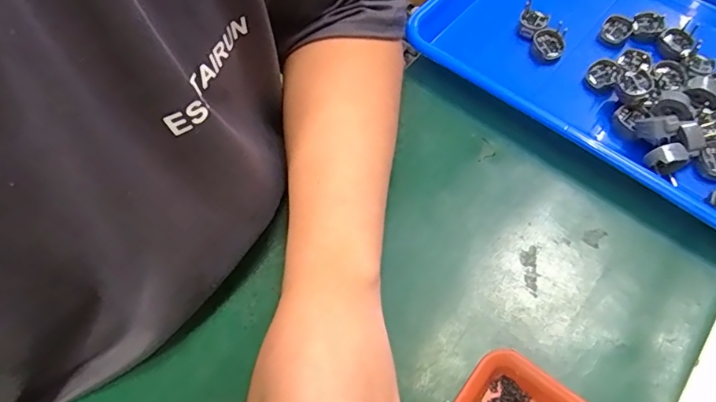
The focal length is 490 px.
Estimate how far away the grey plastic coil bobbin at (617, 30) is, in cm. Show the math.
Edge pixels: (624, 16), (607, 45)
True span ≈ 2.9 cm
Span in the image = √((624 − 607)² + (45 − 16)²) = 34 px
Distance = focal length × true span ÷ span in the image = 490 × 2.9 ÷ 34 = 41.8 cm
